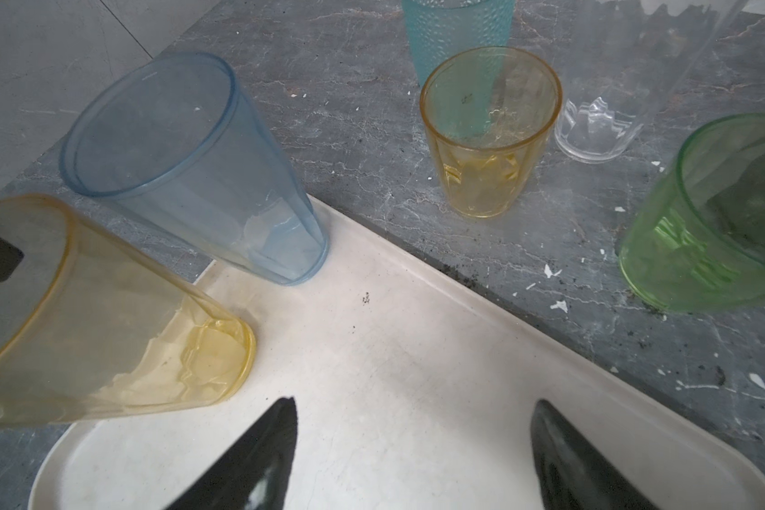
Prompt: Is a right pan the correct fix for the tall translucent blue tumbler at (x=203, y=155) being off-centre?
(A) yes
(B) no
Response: (B) no

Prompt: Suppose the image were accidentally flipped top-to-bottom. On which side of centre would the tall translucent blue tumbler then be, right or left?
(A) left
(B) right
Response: (A) left

